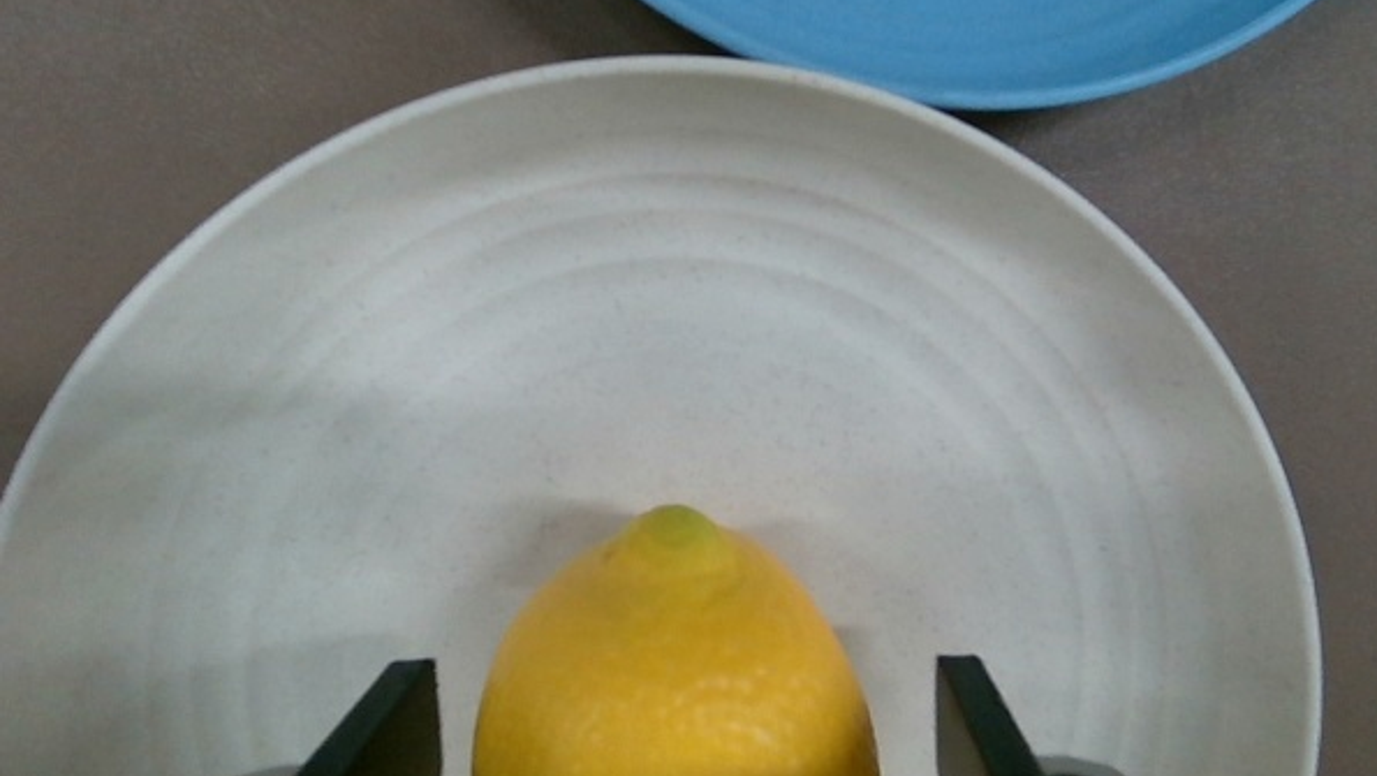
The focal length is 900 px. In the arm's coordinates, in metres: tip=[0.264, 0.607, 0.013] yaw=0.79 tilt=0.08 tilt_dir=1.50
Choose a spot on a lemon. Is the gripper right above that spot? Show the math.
Lemon: pixel (676, 728)
Spot straight below the gripper: (687, 677)
Error right in the image ≈ -0.001 m
Error up in the image ≈ 0.013 m, after correcting for the viewing angle (in raw pixels, the point is below the landing spot)
Image right, in the arm's axes = (cos(yaw), sin(yaw)) = (cos(0.79), sin(0.79)) = (0.704, 0.710)
Image up, in the arm's axes = (-sin(yaw), cos(yaw)) = (-0.710, 0.704)
Move = error right × image right + error up × image up = -0.001 × (0.704, 0.710) + 0.013 × (-0.710, 0.704) = (-0.010, 0.008) m
New position = tip + move = (0.264, 0.607) + (-0.010, 0.008) = (0.254, 0.615) m
Distance to move = √((-0.010)² + 0.008²) = 0.013 m
Lined up (within 0.02 m)? 0.013 < 0.02, so yes
